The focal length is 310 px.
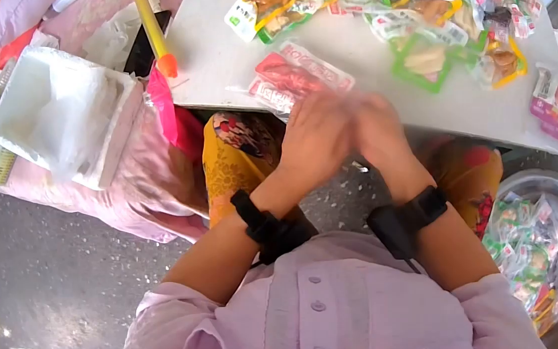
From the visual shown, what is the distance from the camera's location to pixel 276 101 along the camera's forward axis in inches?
17.24

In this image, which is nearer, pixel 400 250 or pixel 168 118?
pixel 400 250

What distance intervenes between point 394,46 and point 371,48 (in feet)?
0.13

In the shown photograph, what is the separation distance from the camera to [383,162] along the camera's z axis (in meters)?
0.35

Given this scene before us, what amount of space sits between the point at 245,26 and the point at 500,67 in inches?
17.49

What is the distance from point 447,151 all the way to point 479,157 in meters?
0.08

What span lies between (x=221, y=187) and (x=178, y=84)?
0.625 feet

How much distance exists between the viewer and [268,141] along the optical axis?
533mm

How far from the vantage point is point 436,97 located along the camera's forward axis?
0.41 m

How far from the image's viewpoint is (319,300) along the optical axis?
24.6 cm

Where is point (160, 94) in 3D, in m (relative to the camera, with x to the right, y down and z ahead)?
(-0.205, -0.134, 0.481)

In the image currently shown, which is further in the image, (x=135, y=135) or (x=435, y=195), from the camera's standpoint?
(x=135, y=135)

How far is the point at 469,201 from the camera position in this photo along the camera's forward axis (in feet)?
1.34

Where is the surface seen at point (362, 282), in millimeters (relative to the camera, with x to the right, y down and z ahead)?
(78, 104, 273)

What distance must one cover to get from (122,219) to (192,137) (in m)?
0.22

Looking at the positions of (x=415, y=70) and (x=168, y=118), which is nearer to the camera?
(x=415, y=70)

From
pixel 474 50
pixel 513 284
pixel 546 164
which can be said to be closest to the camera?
pixel 474 50

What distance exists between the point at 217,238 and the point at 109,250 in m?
0.85

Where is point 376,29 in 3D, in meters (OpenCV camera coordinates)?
(0.153, -0.245, 0.449)

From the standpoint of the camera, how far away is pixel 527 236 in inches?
27.54

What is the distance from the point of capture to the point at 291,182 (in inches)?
13.81

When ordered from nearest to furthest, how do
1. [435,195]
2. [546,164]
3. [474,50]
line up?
[435,195] < [474,50] < [546,164]

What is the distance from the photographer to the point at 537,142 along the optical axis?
1.241ft
